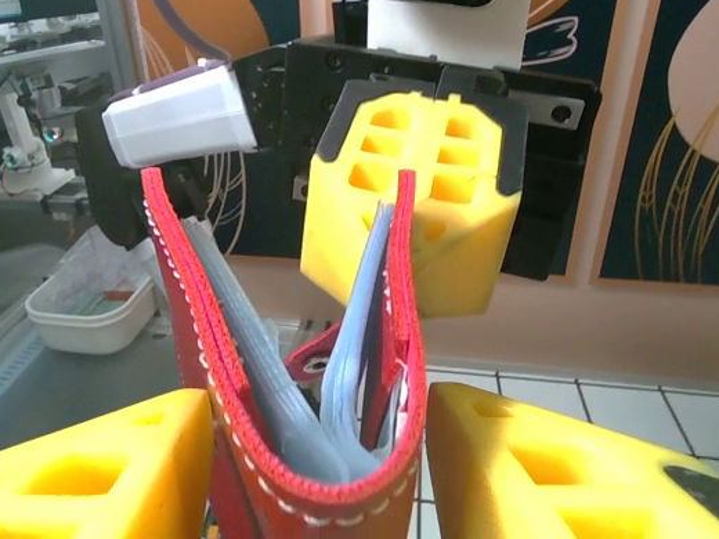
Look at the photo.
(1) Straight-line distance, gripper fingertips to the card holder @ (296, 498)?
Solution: 1.9 cm.
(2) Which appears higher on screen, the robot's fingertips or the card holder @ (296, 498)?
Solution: The robot's fingertips.
